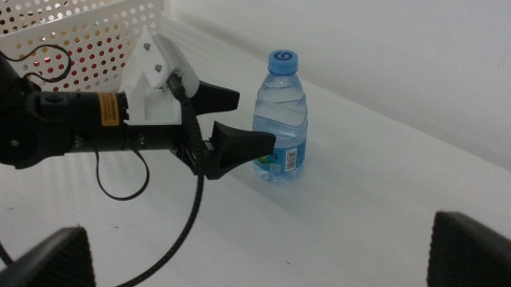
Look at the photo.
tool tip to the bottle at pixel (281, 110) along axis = 40 centimetres
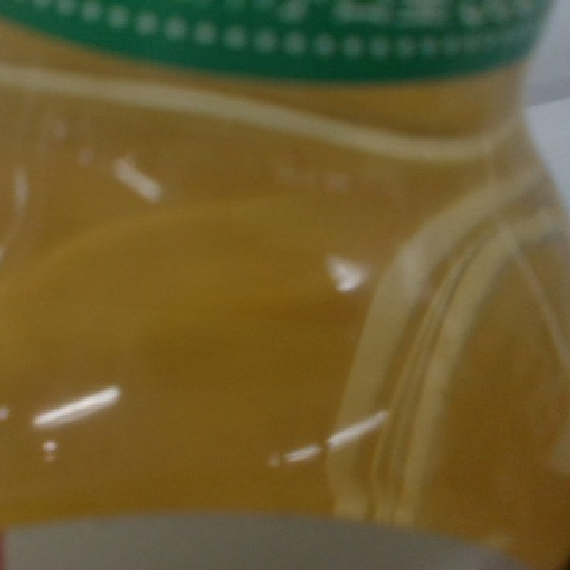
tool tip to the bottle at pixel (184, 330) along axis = 14 centimetres
